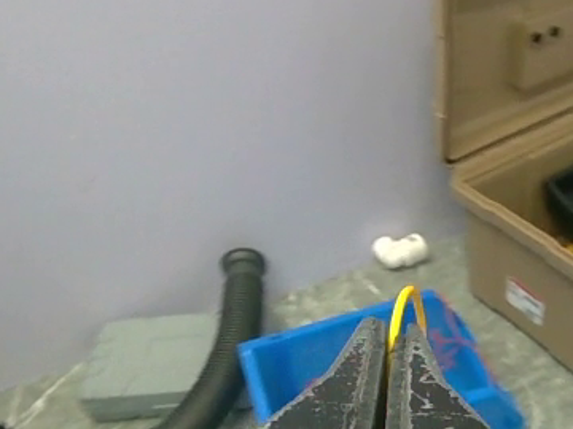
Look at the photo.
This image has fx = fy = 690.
[request] How far away from the viewer does point (422, 221) sit?
[reply] Close to 92.7 centimetres.
[request] Find which of point (315, 334) and point (408, 121) lies farther from the camera.
[reply] point (408, 121)
[request] Point (408, 121) from point (511, 359), distance?
[reply] Looks like 31.3 centimetres.
[request] Point (298, 347) is how far from the camera?
[reply] 69.0 centimetres.
